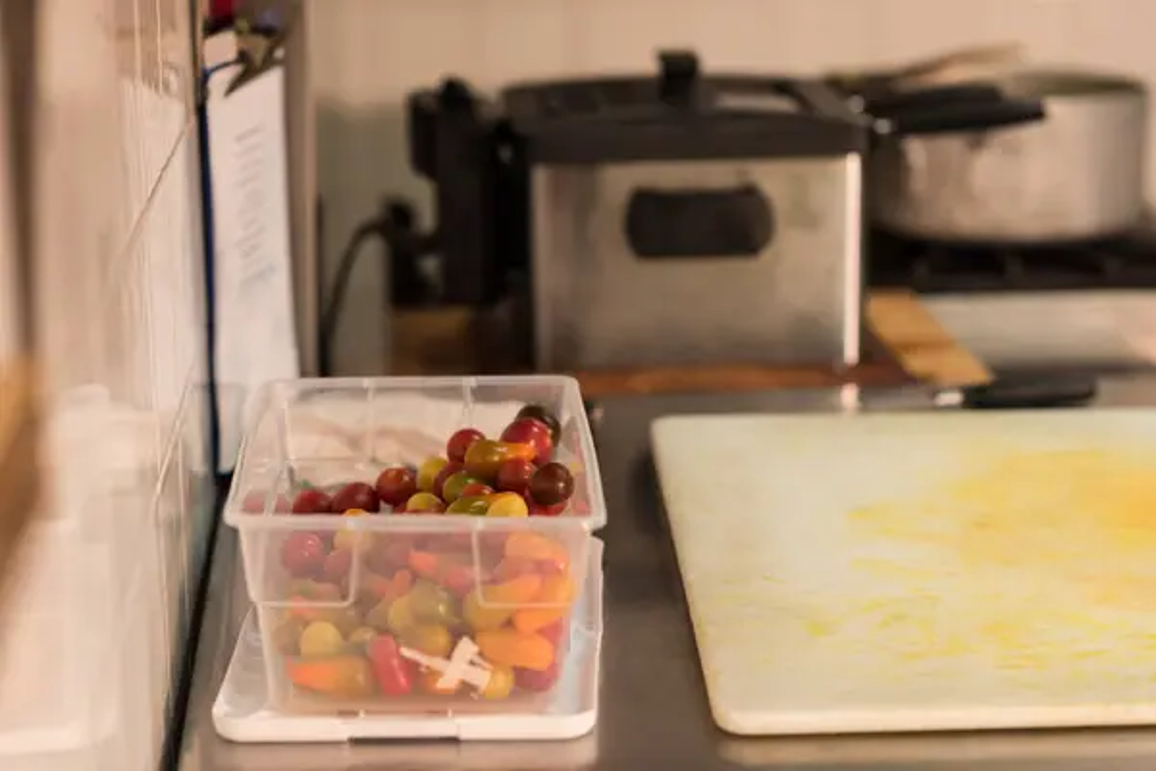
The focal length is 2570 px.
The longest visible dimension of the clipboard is twenty-seven centimetres.
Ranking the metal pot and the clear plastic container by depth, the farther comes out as the metal pot.
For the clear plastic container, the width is twenty centimetres.
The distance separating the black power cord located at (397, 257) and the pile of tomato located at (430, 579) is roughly ninety-three centimetres.
